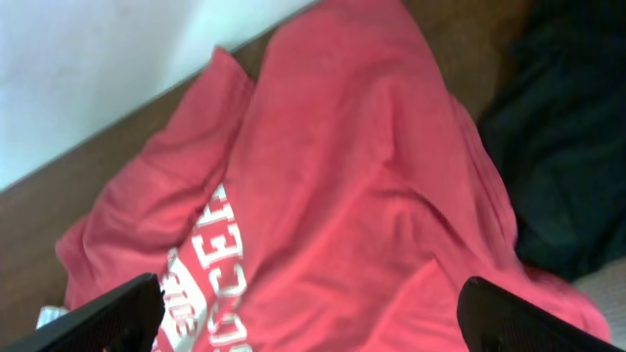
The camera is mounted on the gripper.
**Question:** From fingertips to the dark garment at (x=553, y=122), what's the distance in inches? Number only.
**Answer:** 11.7

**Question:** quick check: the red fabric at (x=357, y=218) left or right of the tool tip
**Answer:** right

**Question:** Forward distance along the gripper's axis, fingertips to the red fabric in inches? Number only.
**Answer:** 8.0

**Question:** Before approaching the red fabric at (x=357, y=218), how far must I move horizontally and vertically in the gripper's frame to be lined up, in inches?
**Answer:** right by 1.8, down by 4.0

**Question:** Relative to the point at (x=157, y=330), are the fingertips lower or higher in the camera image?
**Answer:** higher

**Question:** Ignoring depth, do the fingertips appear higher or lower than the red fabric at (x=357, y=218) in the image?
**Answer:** lower

